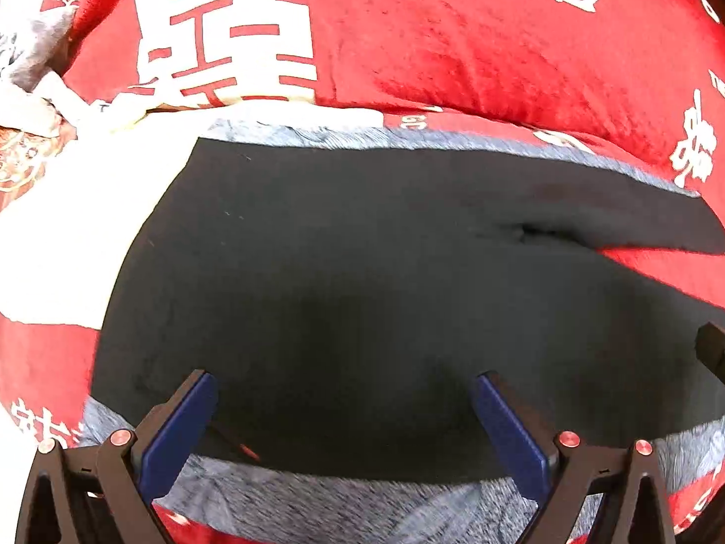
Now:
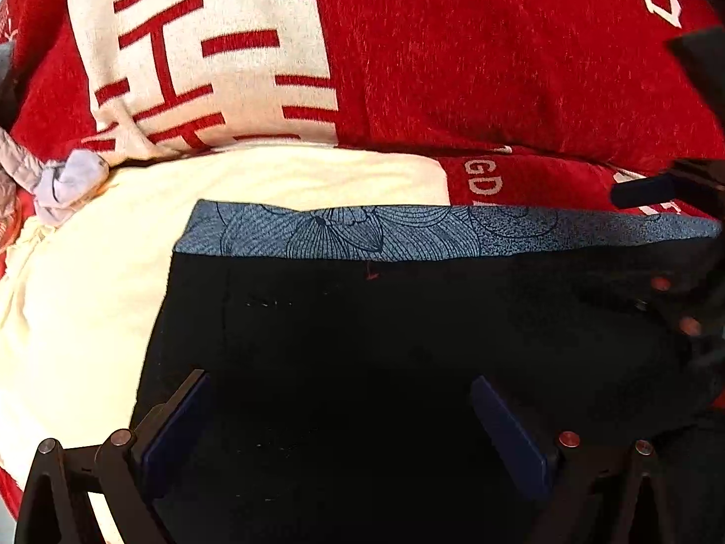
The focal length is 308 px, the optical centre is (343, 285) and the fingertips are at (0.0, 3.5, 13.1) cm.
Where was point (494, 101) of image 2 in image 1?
[423, 72]
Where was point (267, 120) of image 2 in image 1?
[267, 86]
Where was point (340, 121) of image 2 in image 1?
[317, 87]
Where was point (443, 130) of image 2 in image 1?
[387, 94]
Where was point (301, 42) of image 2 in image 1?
[295, 34]
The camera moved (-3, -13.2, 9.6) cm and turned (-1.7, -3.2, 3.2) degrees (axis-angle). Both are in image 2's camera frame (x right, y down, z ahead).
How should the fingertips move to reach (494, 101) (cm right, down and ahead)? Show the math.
Match in image 1: (423, 72)
Lens distortion: too large to triangulate
Estimated depth ≈ 22.0 cm
Right of the camera ≈ 13.9 cm
Down from the camera ≈ -16.8 cm
From the fingertips = (right, down, depth) - fingertips = (13.9, -16.8, 22.0) - (0.0, 3.5, 13.1) = (13.9, -20.3, 8.9) cm
Would the fingertips close on that exact spot? no
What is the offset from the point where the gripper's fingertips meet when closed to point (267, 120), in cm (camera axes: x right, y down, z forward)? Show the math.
Match in image 1: (267, 86)
Lens distortion: too large to triangulate
Estimated depth ≈ 27.7 cm
Right of the camera ≈ -7.8 cm
Down from the camera ≈ -16.8 cm
From the fingertips = (right, down, depth) - fingertips = (-7.8, -16.8, 27.7) - (0.0, 3.5, 13.1) = (-7.8, -20.3, 14.6) cm
Would the fingertips close on that exact spot? no
